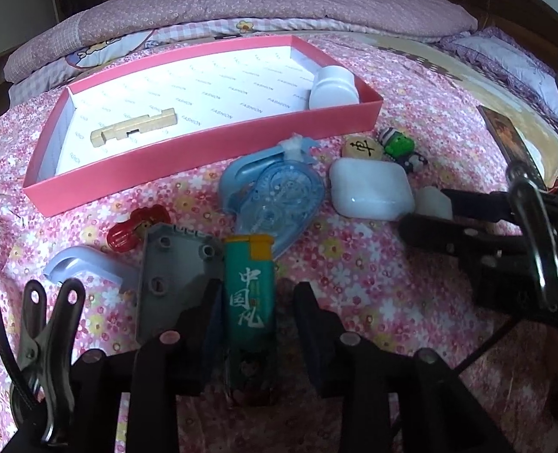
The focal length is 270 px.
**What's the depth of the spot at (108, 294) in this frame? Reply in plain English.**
In camera coordinates, the spot at (108, 294) has a depth of 11.9 cm.

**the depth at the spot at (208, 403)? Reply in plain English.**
Seen from the camera, the spot at (208, 403) lies at a depth of 9.6 cm.

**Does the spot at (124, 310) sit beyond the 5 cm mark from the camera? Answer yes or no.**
Yes.

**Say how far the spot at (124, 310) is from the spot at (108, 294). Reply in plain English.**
The distance from the spot at (124, 310) to the spot at (108, 294) is 1.4 cm.

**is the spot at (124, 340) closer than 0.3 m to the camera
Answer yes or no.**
Yes.

